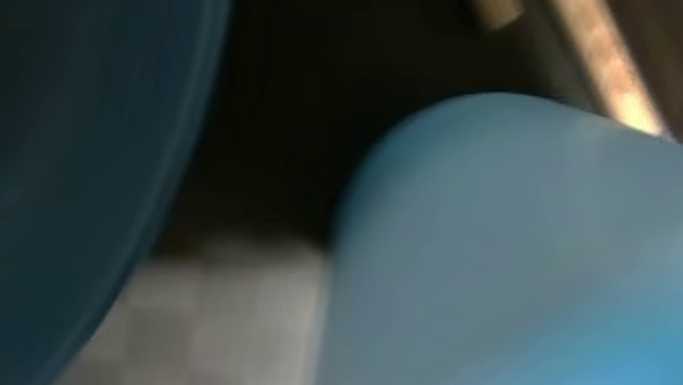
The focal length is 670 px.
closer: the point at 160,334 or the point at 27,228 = point at 27,228
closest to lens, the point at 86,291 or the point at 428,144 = point at 86,291
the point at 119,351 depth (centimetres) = 13
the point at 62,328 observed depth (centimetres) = 8
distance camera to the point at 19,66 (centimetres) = 12
